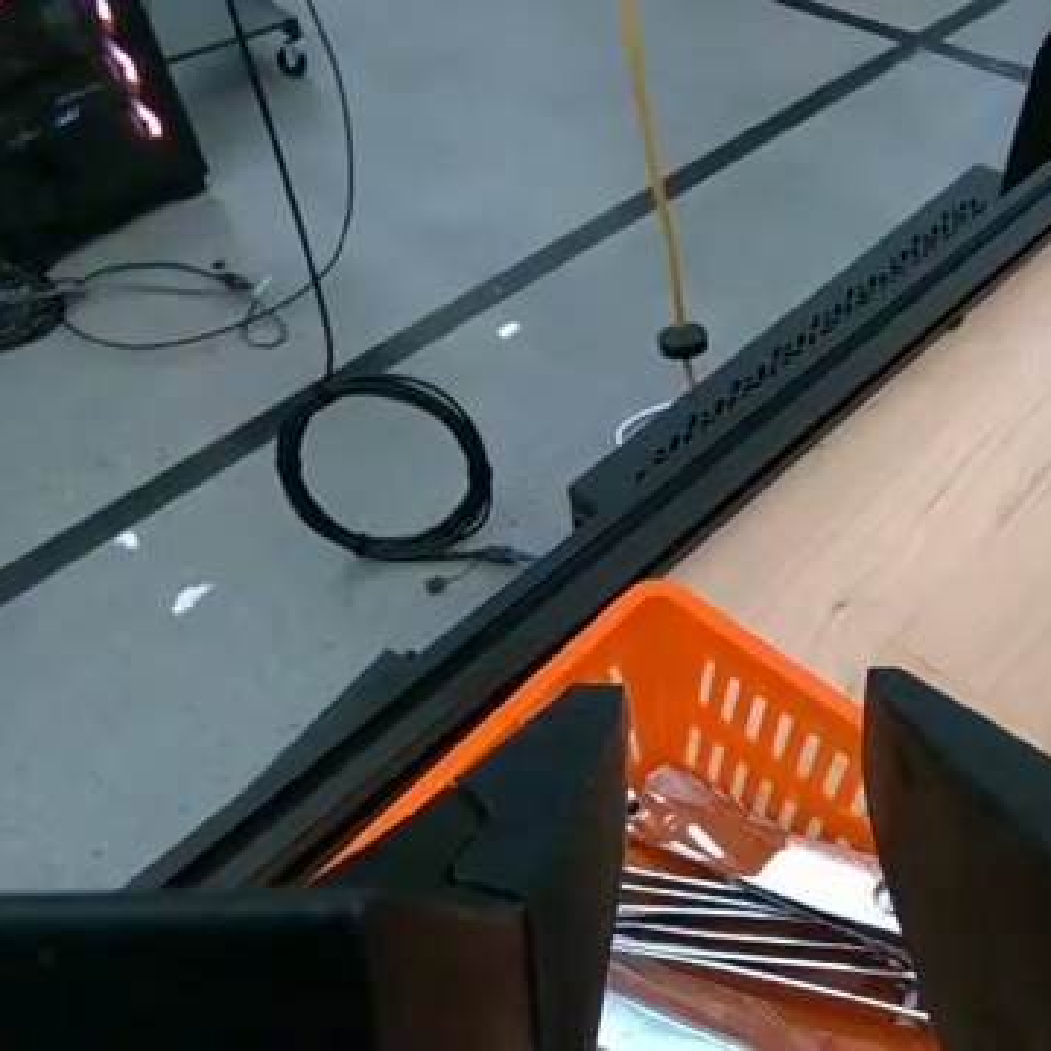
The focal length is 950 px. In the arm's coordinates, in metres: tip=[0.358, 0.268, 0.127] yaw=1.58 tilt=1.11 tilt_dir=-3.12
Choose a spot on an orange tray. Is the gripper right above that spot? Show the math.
Orange tray: at (716, 728)
Going straight down, the gripper lands at: (718, 1007)
Error right in the picture ~ 0.003 m
Error up in the picture ~ 0.058 m
Picture right, in the arm's axes = (cos(yaw), sin(yaw)) = (cos(1.58), sin(1.58)) = (-0.009, 1.000)
Picture up, in the arm's axes = (-sin(yaw), cos(yaw)) = (-1.000, -0.009)
Move = error right * picture right + error up * picture up = 0.003 * (-0.009, 1.000) + 0.058 * (-1.000, -0.009) = (-0.058, 0.002) m
Goal = tip + move = (0.358, 0.268) + (-0.058, 0.002) = (0.300, 0.270) m
Distance to move = sqrt((-0.058)**2 + 0.002**2) = 0.058 m
Lined up (within 0.02 m)? 0.058 >= 0.02, so no
